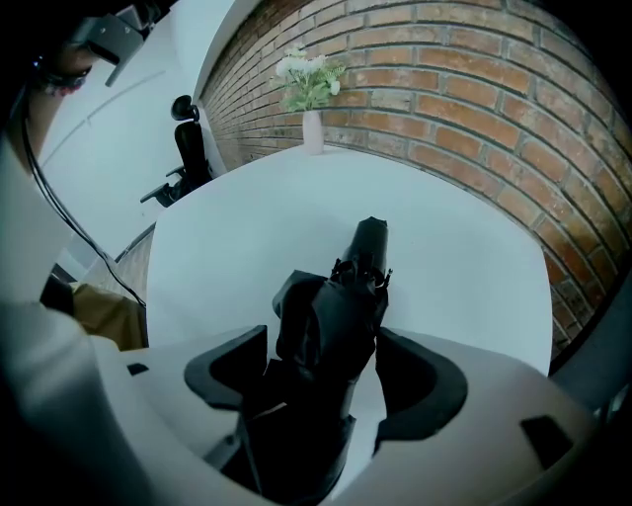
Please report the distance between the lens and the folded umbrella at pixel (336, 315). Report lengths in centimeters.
About 8 cm
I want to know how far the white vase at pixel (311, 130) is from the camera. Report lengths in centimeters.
About 35 cm
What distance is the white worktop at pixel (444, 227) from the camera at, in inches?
About 7 in
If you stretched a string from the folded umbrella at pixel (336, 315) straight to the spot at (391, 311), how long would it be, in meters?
About 0.08 m
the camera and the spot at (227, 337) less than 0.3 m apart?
Yes
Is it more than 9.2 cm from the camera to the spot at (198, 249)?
Yes
